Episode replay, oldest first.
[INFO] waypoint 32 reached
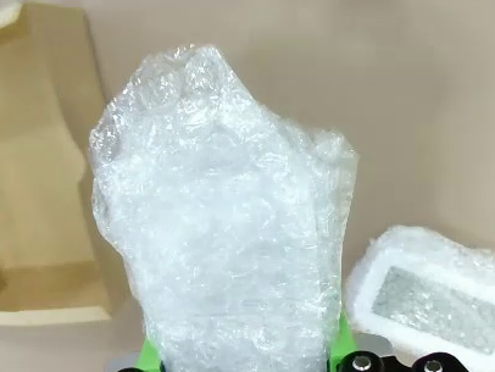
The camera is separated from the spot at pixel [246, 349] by 11.4 cm.
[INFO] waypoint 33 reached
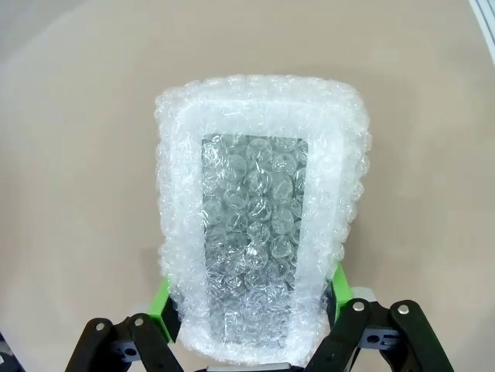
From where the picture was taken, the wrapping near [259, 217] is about 10.6 cm away.
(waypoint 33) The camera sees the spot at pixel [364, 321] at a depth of 8.6 cm.
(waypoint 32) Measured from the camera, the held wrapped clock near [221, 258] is 10.6 cm away.
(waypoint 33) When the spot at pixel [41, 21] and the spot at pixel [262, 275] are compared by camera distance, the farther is the spot at pixel [41, 21].
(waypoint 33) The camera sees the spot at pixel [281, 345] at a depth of 12.5 cm.
